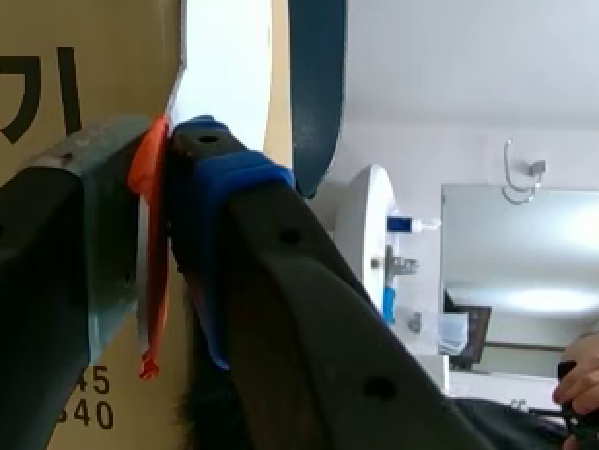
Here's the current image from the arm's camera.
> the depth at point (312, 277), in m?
Around 0.077 metres.
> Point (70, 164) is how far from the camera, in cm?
Around 9.3 centimetres.
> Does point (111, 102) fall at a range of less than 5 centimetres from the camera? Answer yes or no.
No.
